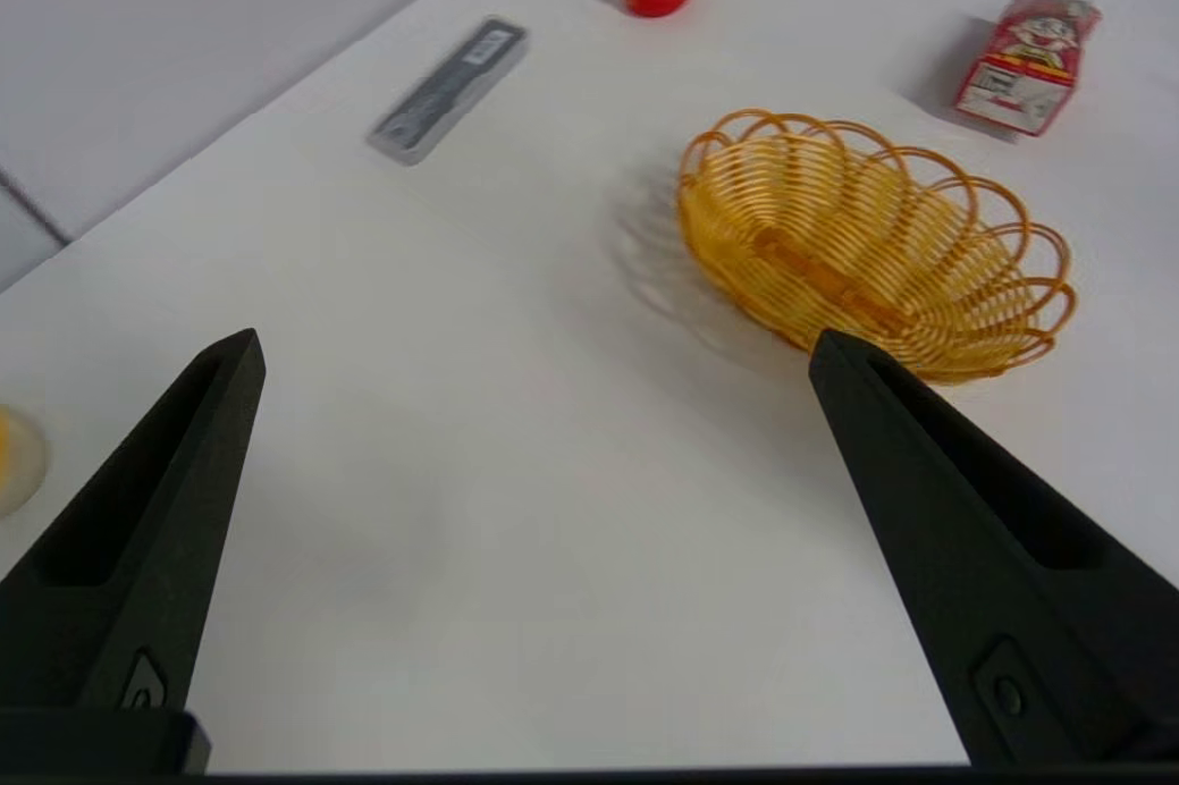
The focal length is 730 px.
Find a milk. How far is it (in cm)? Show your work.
Pixel: (1026, 58)
Endpoints: (988, 39), (1077, 84)
Size in pixels = √((1077 − 988)² + (84 − 39)²) = 100 px
True size ≈ 4.9 cm
Depth = focal length × true size ÷ size in pixels = 730 × 4.9 ÷ 100 = 35.8 cm
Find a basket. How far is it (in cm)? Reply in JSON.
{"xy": [873, 252], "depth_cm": 36.4}
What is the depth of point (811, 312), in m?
0.352
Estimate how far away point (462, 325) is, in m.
0.395
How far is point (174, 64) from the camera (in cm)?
43.5
